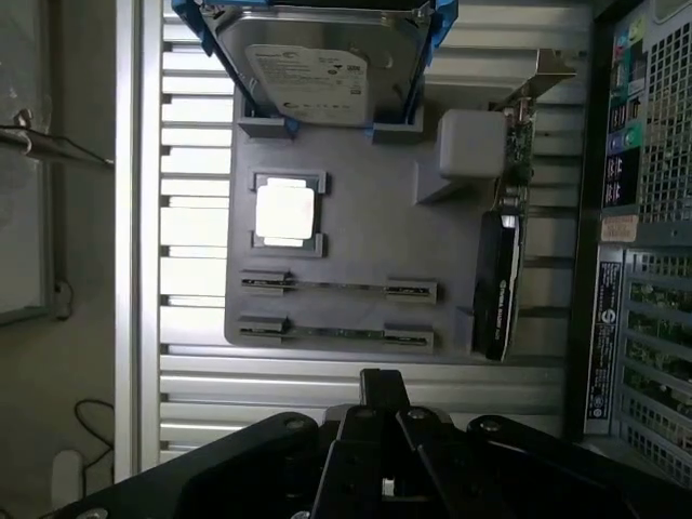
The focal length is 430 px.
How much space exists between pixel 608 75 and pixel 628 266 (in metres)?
0.14

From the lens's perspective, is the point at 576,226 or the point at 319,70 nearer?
the point at 319,70

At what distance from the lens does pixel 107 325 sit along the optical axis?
4.121 feet

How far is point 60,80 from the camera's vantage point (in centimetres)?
120.0

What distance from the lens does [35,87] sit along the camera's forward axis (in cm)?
109.7

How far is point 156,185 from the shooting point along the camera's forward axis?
0.34 m

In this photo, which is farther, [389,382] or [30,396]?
[30,396]

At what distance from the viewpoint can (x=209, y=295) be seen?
34.2cm

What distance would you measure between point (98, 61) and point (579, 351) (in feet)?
4.58

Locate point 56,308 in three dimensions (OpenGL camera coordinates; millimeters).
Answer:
(-828, -127, -1210)

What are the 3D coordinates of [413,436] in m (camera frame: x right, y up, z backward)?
(0.016, -0.040, -0.099)

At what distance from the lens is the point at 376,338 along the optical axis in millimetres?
329

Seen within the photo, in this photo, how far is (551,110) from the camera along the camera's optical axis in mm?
326

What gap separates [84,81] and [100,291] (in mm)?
603

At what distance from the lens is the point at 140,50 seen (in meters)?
0.34

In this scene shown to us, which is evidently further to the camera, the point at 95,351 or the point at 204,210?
the point at 95,351

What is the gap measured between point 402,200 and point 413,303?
0.08 metres
